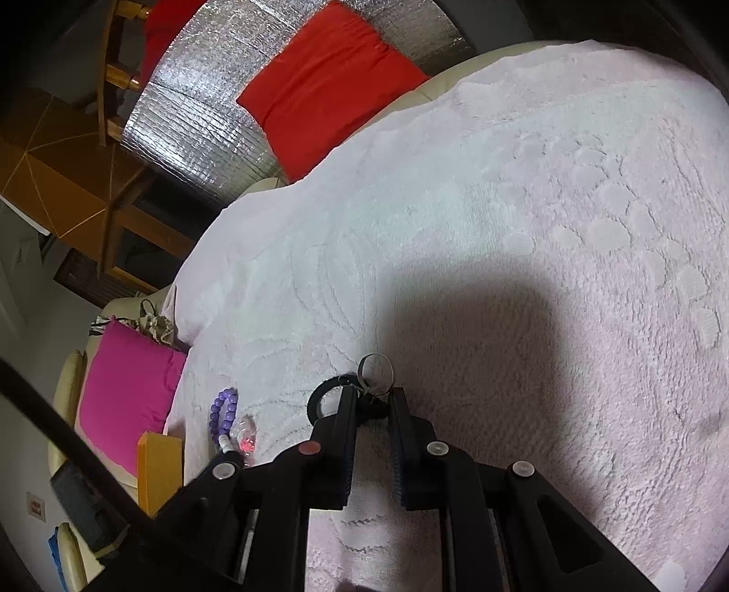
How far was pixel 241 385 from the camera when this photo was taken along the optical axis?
0.251 meters

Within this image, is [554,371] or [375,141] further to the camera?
[375,141]

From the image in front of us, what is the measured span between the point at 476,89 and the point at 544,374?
26.2 cm

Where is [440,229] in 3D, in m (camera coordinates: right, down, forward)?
(0.042, -0.053, 0.154)

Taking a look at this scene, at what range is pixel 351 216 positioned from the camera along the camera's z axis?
0.233 meters

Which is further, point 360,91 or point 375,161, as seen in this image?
point 360,91

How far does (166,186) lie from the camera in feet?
2.449

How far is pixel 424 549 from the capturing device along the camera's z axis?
0.286ft

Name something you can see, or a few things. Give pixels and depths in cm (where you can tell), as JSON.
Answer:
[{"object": "clip", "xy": [320, 396], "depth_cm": 15.9}, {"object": "thin metal ring", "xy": [376, 369]}]

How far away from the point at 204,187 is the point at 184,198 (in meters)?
0.089

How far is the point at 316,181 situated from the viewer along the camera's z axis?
373 mm

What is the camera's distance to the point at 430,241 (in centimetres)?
15.7

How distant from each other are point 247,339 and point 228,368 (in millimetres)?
49

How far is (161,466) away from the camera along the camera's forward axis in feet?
0.934

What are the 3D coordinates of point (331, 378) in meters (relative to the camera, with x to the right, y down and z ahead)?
(-0.022, 0.034, 0.162)

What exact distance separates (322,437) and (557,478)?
0.289 ft

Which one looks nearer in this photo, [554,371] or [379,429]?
[554,371]

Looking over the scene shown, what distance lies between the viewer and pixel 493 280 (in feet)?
0.396
